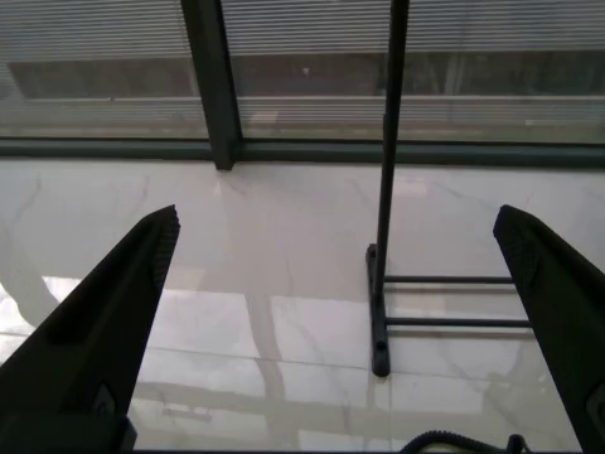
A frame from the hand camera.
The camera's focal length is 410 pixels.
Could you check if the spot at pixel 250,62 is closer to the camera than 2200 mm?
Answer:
yes
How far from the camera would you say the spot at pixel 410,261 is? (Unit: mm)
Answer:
about 1311 mm
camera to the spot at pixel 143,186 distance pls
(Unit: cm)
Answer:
about 171.6 cm
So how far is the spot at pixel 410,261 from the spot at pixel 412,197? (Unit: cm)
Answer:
about 36.9 cm
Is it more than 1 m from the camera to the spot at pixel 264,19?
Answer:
yes
